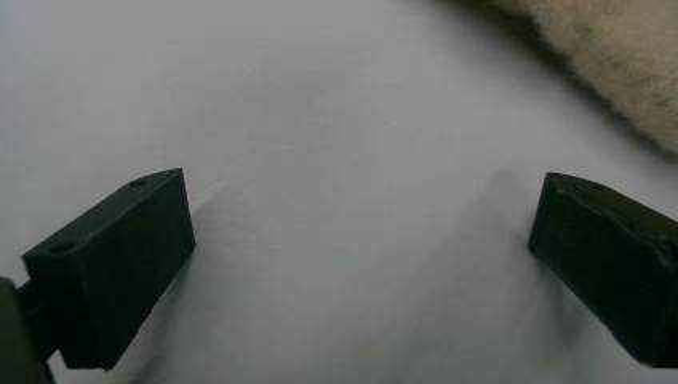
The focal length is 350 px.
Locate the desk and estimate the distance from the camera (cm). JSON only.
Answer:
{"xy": [320, 120], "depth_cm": 11.2}

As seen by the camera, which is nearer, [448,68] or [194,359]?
[194,359]

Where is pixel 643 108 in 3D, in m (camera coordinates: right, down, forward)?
(0.099, -0.027, 0.111)

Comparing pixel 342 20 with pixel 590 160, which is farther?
pixel 342 20

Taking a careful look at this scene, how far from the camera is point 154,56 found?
0.12 m

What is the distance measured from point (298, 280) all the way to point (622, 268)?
70 mm

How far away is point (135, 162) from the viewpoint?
10.4cm

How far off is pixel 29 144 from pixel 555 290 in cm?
16.0

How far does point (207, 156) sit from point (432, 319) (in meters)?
0.08

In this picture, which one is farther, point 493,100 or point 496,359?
point 493,100

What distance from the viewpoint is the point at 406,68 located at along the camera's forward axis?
0.12 meters

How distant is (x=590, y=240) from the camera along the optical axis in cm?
6.8

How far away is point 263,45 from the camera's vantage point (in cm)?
12.4

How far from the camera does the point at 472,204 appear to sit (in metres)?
0.10

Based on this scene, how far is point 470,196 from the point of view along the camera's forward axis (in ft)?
0.34

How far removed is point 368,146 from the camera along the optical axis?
109mm

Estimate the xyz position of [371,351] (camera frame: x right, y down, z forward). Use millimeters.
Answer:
(9, 40, 86)

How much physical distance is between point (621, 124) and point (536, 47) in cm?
3.9
